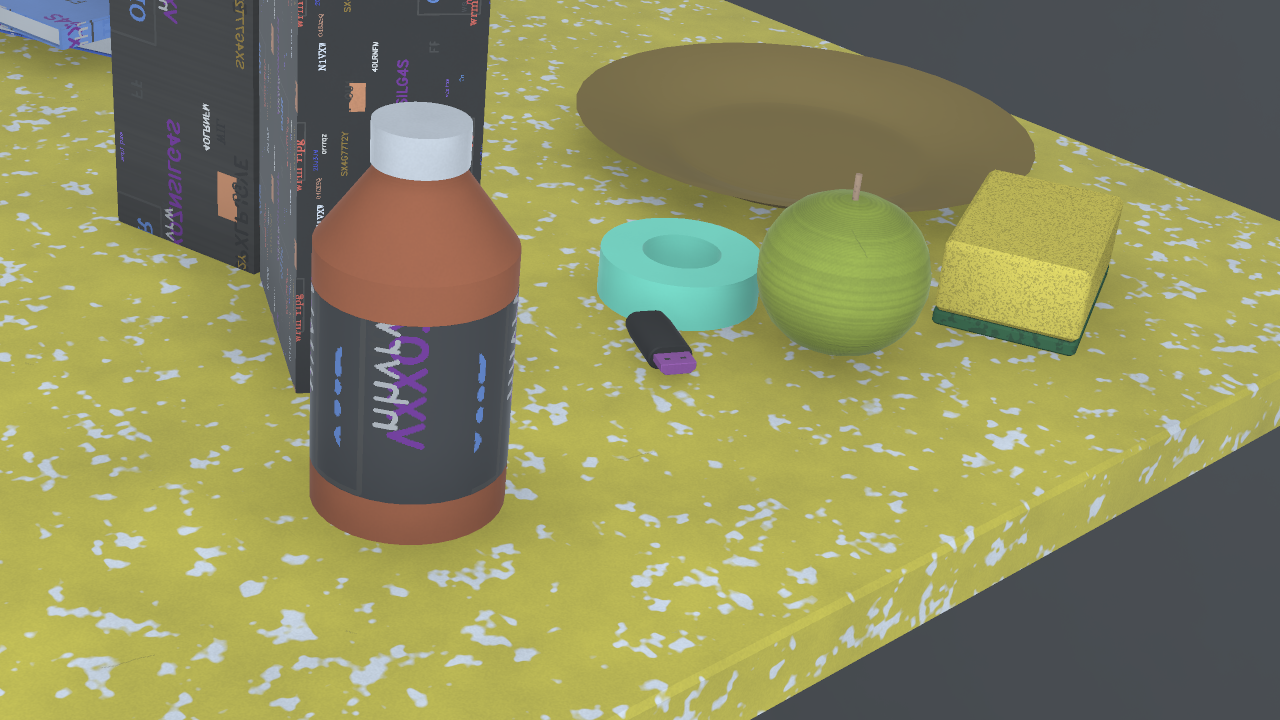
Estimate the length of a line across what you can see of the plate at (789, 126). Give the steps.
Actual size ≈ 21.7 cm
Opposite edges: (577, 109), (1033, 147)
Size in the image = √((1033 - 577)² + (147 - 109)²) = 458 px
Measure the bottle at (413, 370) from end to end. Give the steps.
Actual size ≈ 13.7 cm
Opposite edges: (409, 544), (420, 102)
Size in the image = √((420 - 409)² + (544 - 102)²) = 442 px
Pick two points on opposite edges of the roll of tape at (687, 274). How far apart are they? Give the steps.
Actual size ≈ 6.2 cm
Opposite edges: (598, 272), (756, 276)
Size in the image = √((756 - 598)² + (276 - 272)²) = 158 px
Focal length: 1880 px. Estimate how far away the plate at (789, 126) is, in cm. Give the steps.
Distance from the camera = focal length · actual size / size in the image = 1880 · 21.7 / 458 = 89.1 cm
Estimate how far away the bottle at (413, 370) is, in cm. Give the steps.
Distance from the camera = focal length · actual size / size in the image = 1880 · 13.7 / 442 = 58.3 cm
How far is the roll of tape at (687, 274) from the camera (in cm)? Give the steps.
Distance from the camera = focal length · actual size / size in the image = 1880 · 6.2 / 158 = 73.8 cm
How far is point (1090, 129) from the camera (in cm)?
124.4
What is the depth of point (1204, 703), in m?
1.299
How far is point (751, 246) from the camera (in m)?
0.765
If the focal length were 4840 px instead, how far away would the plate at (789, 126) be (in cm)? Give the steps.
Distance from the camera = focal length · actual size / size in the image = 4840 · 21.7 / 458 = 229.3 cm
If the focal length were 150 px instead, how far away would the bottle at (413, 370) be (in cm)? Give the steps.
Distance from the camera = focal length · actual size / size in the image = 150 · 13.7 / 442 = 4.6 cm
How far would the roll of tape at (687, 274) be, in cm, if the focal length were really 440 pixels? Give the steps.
Distance from the camera = focal length · actual size / size in the image = 440 · 6.2 / 158 = 17.3 cm
